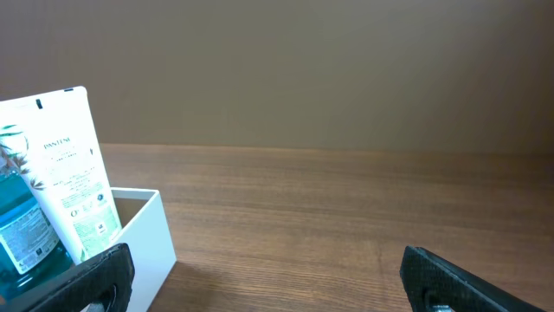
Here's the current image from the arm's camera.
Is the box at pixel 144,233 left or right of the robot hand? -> Left
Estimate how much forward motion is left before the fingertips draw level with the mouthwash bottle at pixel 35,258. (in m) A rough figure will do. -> 0.14 m
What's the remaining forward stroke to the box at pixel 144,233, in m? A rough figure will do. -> 0.14 m
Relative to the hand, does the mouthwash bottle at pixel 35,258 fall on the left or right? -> Left
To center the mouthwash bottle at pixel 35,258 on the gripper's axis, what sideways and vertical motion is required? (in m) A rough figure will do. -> 0.25 m left, then 0.15 m down
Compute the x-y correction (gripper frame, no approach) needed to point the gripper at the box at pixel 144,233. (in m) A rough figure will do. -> 0.13 m left, then 0.11 m down
